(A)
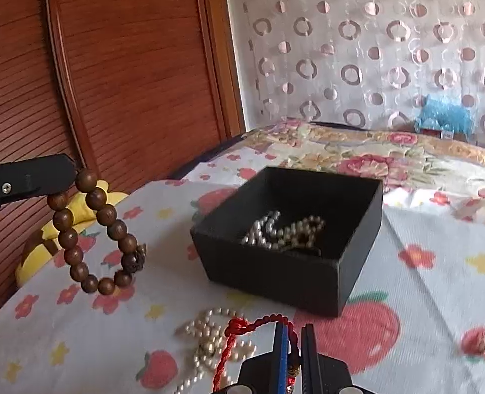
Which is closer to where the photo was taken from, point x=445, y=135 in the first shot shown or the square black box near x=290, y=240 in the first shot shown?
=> the square black box near x=290, y=240 in the first shot shown
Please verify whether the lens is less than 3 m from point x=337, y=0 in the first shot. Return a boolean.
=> true
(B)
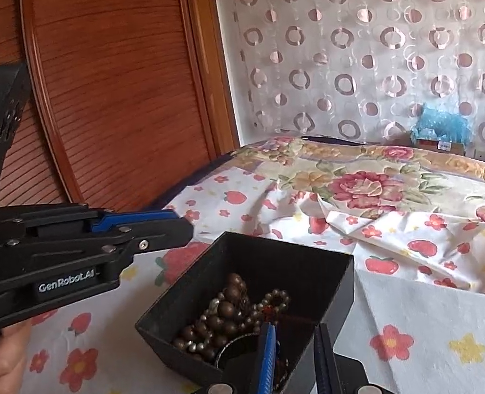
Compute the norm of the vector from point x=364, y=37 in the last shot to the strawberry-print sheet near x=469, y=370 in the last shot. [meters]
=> approx. 1.97 m
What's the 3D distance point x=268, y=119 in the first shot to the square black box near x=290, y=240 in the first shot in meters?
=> approx. 2.21 m
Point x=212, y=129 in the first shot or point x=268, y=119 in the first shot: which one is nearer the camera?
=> point x=212, y=129 in the first shot
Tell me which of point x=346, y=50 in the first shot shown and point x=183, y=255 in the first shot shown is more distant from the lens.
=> point x=346, y=50 in the first shot shown
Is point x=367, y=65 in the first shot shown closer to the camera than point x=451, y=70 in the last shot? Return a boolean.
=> false
